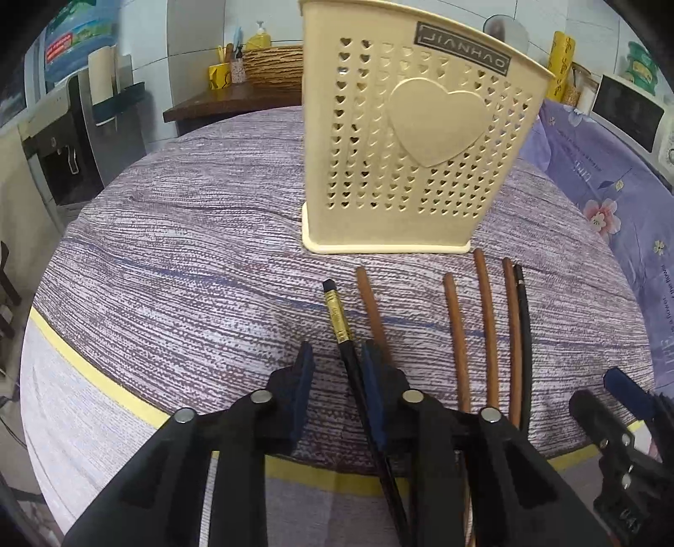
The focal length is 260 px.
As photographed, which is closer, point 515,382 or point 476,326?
point 515,382

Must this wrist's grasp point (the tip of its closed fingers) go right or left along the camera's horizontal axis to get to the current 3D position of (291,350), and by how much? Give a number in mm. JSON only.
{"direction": "left", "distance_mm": 23}

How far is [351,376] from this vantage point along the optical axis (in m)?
0.12

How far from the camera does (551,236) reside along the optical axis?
0.734 ft

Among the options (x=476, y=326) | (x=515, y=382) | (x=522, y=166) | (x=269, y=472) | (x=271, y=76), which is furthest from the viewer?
(x=271, y=76)

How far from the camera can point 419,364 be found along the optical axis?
0.13m

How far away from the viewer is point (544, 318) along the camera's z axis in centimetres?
15.3

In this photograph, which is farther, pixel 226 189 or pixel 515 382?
pixel 226 189

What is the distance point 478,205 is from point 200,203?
225 millimetres

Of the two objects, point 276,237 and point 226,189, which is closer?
point 276,237

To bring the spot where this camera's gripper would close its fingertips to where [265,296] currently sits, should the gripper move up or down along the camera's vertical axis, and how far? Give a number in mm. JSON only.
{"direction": "up", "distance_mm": 26}

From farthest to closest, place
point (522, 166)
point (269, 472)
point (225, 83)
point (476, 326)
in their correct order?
point (225, 83) > point (522, 166) > point (476, 326) > point (269, 472)

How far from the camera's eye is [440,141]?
0.11 m

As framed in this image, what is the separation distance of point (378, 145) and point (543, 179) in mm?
427

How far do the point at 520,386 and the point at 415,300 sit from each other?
0.291ft

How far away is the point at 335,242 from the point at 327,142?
2.82 inches

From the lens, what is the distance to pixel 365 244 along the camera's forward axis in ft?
0.57

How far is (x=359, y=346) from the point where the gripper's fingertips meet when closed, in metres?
0.01

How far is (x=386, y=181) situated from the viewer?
13.6cm

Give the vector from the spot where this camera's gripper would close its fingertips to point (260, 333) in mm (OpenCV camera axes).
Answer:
(-41, -7, 1)

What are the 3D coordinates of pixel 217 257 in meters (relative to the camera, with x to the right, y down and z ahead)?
(-0.082, -0.017, 0.162)

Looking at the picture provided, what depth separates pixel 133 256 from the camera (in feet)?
0.52

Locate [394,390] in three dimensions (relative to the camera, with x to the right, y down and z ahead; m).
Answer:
(0.020, 0.037, 0.082)

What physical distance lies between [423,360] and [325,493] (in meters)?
0.09

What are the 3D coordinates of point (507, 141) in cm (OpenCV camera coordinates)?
(9.9, -8.2, 10.9)

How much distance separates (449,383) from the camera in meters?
0.12

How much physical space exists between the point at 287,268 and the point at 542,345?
18.8 centimetres
